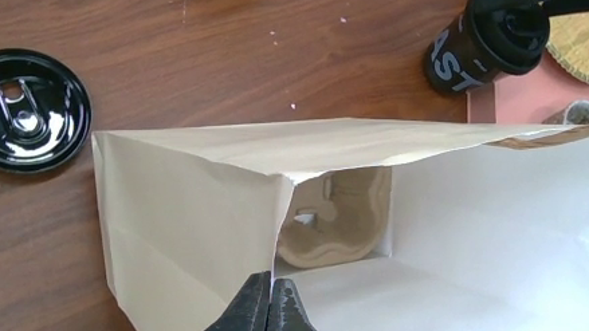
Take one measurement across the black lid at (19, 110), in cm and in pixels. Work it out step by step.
Physical span ≈ 8.7 cm
Edges: (19, 50), (19, 172)
Span in the image = 172 - 50 = 122 px
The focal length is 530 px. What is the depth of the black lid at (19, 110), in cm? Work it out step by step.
Distance from the camera = focal length * physical span / span in the image = 530 * 8.7 / 122 = 37.8 cm
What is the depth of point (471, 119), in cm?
56.3
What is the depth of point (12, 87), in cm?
37.5
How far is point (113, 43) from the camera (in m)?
0.423
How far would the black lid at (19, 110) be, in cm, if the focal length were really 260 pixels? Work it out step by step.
Distance from the camera = focal length * physical span / span in the image = 260 * 8.7 / 122 = 18.5 cm
